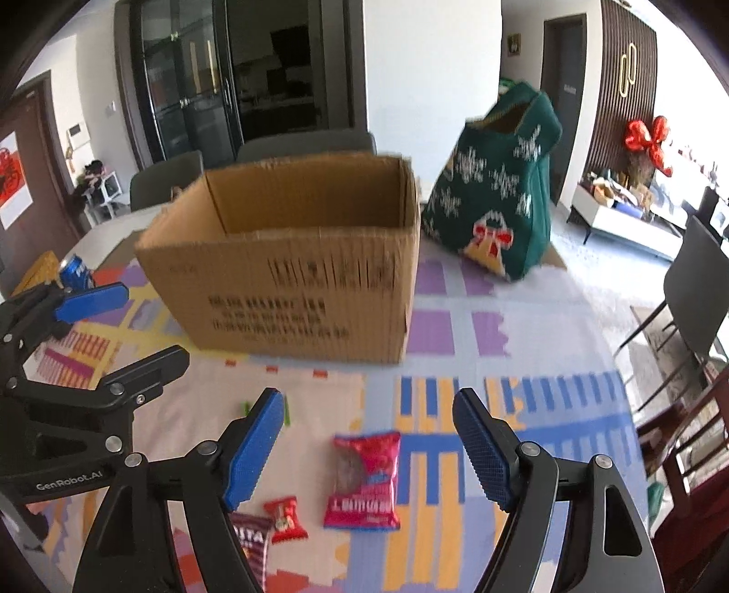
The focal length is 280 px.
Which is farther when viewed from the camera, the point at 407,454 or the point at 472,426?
the point at 407,454

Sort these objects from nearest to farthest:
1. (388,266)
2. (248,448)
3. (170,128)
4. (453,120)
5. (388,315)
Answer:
1. (248,448)
2. (388,266)
3. (388,315)
4. (453,120)
5. (170,128)

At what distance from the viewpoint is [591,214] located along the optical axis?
5.068 feet

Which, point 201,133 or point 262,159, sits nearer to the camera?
point 262,159

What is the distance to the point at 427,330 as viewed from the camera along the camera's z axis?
290mm

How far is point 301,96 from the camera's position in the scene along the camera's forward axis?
2.52m

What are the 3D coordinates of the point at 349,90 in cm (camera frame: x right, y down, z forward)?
(-8.8, -103.0, 98.8)

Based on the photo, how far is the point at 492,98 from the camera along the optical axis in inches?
35.30

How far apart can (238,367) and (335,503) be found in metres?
0.17

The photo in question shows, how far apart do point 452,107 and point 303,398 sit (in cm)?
131.9

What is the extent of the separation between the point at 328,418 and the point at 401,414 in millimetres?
63

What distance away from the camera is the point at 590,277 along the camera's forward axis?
4.736ft

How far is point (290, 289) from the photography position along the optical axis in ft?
0.62

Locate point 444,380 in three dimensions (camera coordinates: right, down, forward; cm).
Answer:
(7.0, 6.2, 25.2)

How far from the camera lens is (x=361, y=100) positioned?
0.99m

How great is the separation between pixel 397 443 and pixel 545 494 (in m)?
0.16

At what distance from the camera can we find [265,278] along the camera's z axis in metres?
0.18

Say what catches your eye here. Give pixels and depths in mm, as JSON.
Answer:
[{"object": "small red candy", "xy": [285, 520], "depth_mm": 155}, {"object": "red snack packet", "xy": [365, 479], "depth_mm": 181}, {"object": "dark Costa packet", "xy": [251, 541], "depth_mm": 148}]
